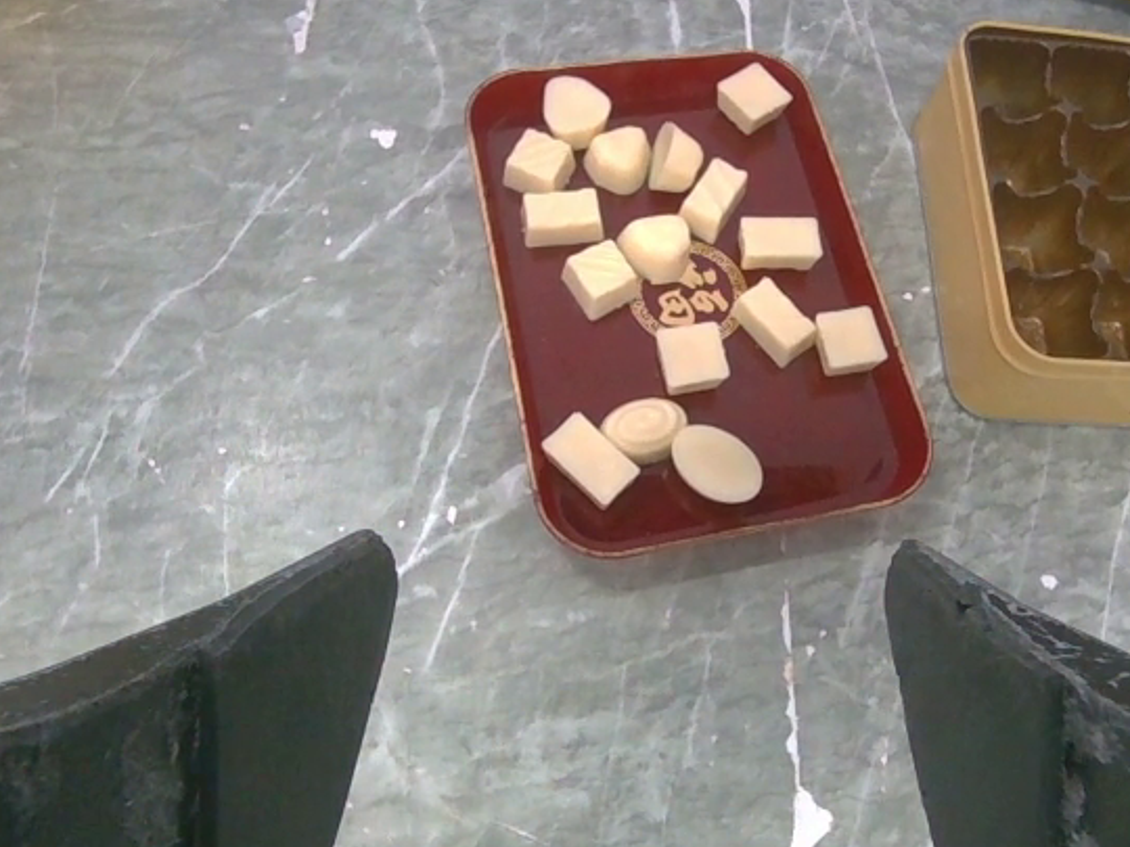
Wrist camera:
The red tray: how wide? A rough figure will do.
Approximately 17 centimetres.
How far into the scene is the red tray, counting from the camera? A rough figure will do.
Roughly 40 centimetres.
